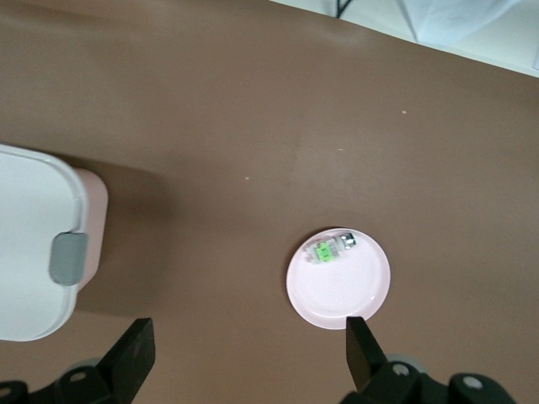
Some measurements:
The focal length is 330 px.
Work out how far left or right the green component at 322,250 is from the claw.
Right: 0.101m
gripper pushed 0.8m where it points... still short of the green component at 322,250?
No
